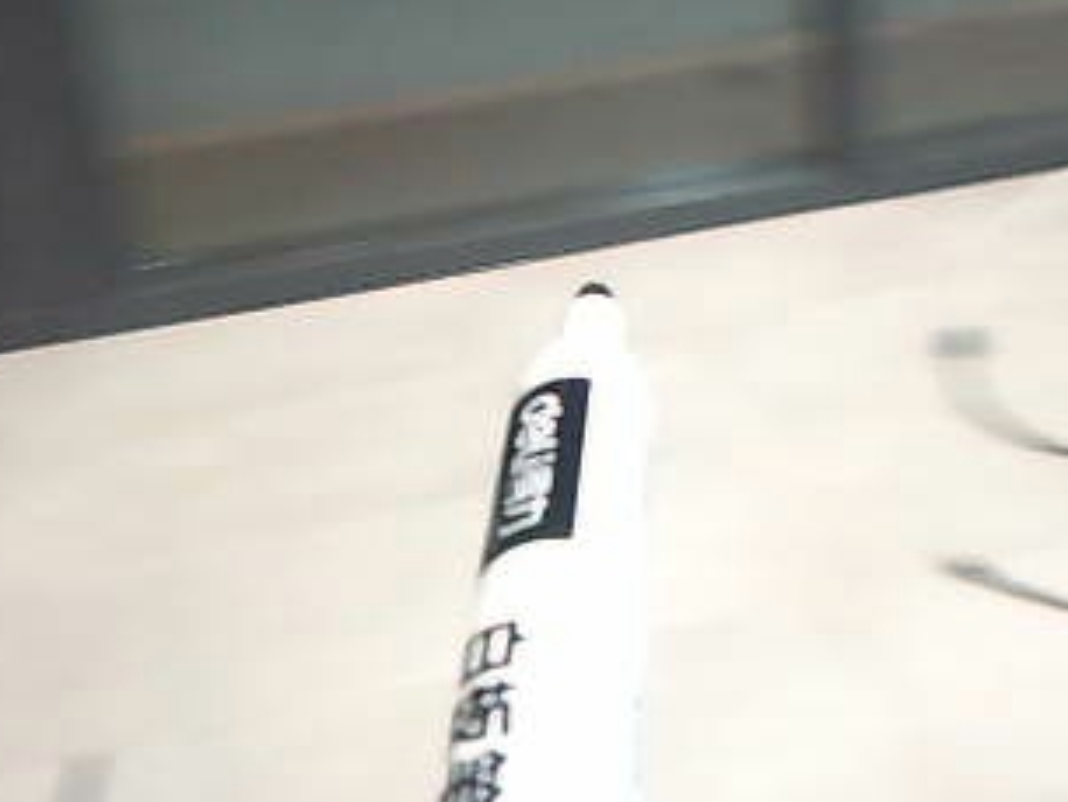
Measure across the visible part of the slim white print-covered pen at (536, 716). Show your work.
Physical size: about 1.3 cm
Opposite edges: (456, 706), (637, 729)
Apparent size = sqrt((637 - 456)^2 + (729 - 706)^2) = 182 px
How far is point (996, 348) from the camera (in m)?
2.001
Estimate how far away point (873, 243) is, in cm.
229.6
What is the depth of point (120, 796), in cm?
138.3
